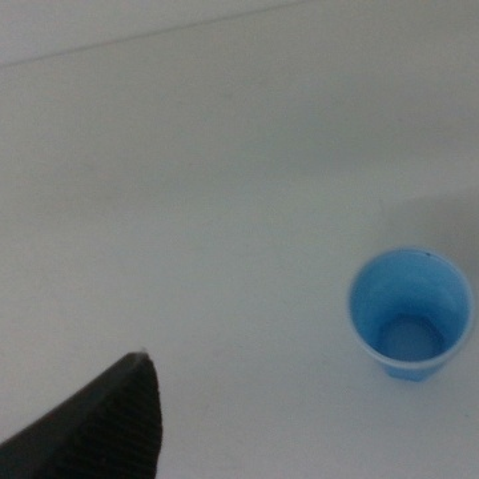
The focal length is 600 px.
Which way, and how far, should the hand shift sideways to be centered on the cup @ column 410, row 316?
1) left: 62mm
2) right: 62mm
2
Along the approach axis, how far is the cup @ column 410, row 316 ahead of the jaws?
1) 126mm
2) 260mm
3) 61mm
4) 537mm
2
